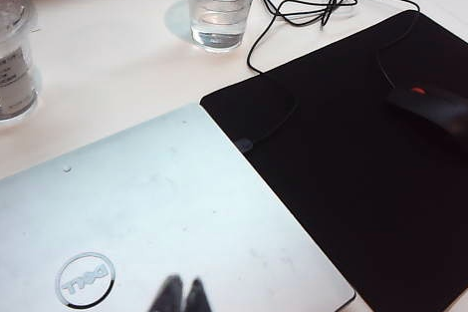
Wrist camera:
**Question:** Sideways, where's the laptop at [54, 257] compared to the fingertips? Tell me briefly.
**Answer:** Should be 4.8 inches left.

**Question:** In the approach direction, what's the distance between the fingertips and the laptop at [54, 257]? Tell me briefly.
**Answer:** Still 6.9 inches.

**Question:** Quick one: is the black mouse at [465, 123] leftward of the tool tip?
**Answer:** no

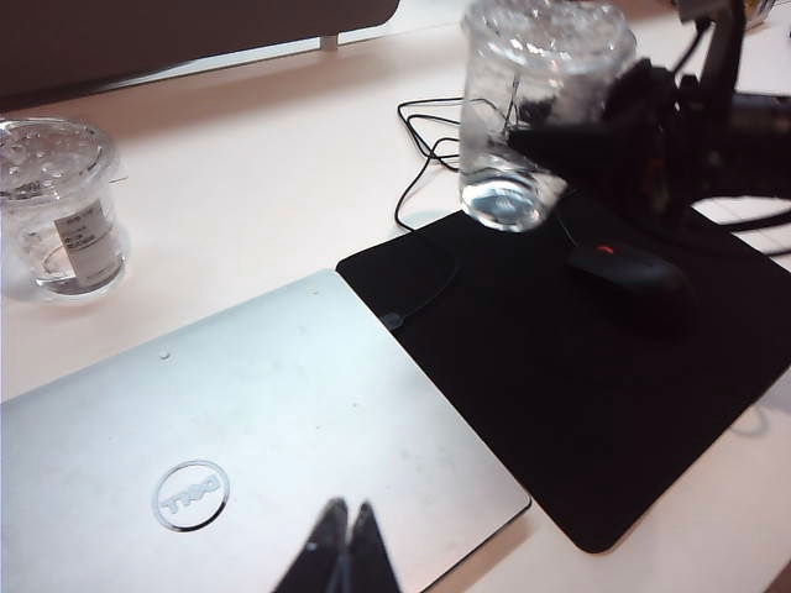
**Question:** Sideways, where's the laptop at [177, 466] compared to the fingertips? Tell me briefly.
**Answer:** Should be 4.9 inches left.

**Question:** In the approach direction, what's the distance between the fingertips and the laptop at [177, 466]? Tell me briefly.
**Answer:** Still 6.8 inches.

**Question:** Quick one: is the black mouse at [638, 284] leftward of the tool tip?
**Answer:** no

